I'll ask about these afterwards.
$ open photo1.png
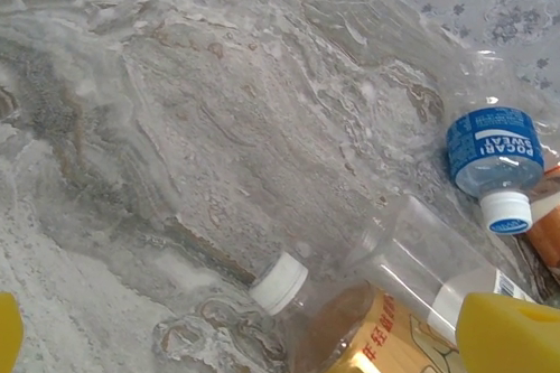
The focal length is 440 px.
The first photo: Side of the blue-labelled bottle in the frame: right.
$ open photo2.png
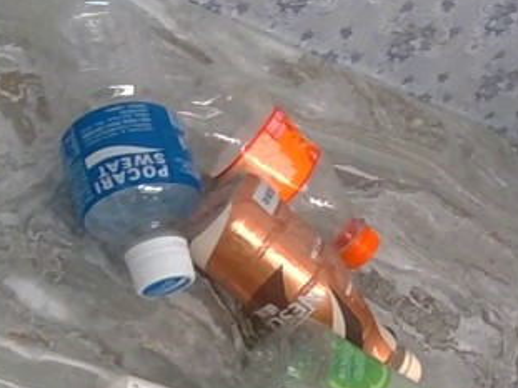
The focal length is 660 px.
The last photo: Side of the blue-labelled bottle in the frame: left.
